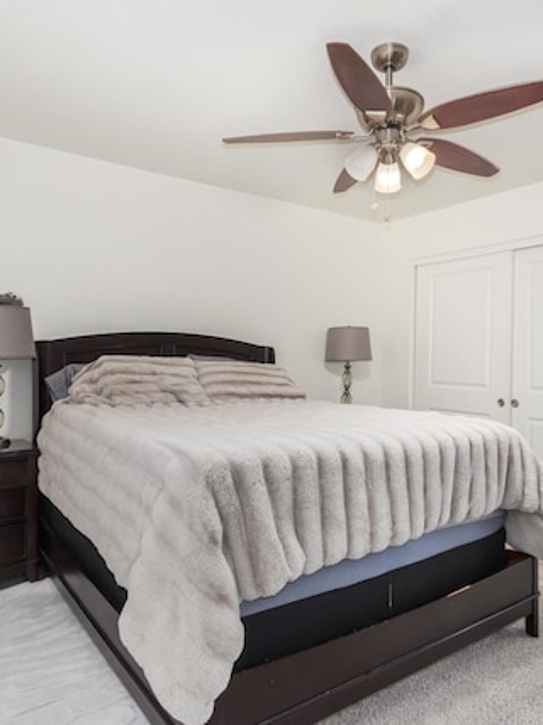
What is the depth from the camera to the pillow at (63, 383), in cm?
310.0
